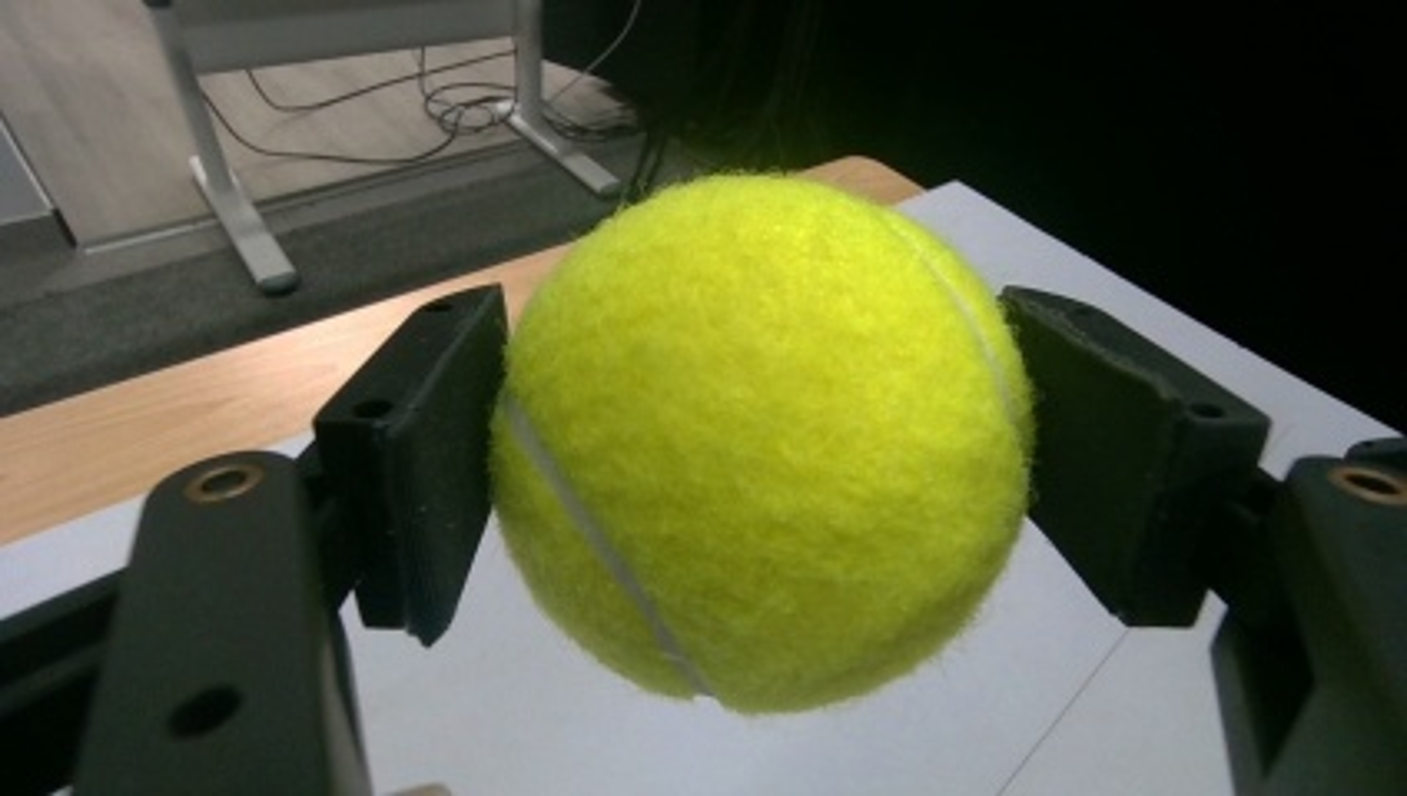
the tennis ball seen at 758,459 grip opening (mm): 68
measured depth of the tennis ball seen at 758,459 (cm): 8
